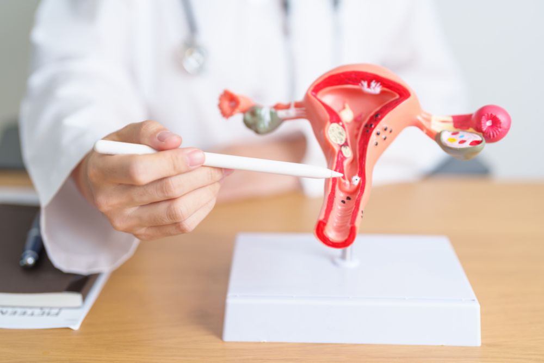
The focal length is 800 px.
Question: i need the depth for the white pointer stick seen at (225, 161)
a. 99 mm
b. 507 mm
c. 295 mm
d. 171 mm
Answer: b.

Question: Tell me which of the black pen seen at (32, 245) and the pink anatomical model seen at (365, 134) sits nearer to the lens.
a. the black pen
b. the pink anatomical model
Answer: b.

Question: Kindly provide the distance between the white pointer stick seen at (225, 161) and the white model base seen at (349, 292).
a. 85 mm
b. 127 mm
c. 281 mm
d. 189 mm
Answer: b.

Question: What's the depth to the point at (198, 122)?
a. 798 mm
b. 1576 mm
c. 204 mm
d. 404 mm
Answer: a.

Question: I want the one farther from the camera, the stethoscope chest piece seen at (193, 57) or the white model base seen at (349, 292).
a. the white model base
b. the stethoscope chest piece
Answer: b.

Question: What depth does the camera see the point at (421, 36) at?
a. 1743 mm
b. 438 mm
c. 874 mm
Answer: c.

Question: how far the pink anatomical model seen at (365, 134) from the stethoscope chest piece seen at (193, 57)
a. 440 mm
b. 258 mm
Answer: b.

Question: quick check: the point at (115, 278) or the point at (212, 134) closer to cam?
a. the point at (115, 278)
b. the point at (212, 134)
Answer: a.

